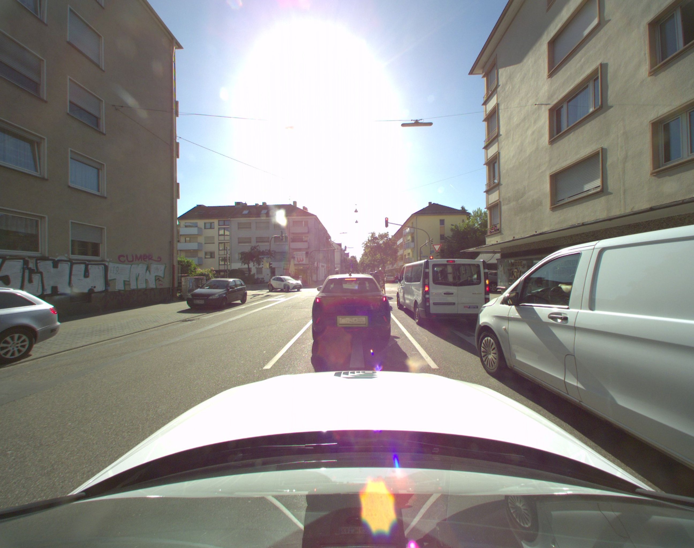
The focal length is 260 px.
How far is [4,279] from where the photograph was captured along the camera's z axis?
8.04m

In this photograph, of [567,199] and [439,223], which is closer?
[567,199]

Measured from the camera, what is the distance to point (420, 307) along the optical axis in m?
7.45

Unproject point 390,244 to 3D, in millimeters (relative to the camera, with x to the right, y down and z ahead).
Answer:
(8648, -6231, 58307)

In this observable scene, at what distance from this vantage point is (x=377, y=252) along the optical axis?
59.5 meters

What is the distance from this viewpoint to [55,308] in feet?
19.0

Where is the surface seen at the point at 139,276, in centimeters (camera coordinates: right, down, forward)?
(-1068, 20, 1305)

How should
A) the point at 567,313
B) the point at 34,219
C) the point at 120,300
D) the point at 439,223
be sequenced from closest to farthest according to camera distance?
1. the point at 567,313
2. the point at 34,219
3. the point at 120,300
4. the point at 439,223

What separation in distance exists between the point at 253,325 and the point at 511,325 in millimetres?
7114

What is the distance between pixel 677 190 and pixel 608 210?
71.6 inches

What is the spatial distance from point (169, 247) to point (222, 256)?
119 feet

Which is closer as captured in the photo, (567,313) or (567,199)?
(567,313)

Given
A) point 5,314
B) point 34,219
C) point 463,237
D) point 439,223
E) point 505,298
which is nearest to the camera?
point 505,298

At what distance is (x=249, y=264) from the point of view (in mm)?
48323

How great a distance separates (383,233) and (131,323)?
52.1 m

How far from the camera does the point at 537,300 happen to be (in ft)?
10.3

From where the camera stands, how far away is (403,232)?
2379 inches

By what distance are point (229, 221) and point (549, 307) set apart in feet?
174

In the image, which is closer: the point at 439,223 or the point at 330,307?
the point at 330,307

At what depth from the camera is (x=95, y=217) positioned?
10.9 metres

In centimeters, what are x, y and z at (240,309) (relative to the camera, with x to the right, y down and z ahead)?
(-530, 172, 1233)

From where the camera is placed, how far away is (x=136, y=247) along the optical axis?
12.9 m

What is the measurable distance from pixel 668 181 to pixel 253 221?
164 ft
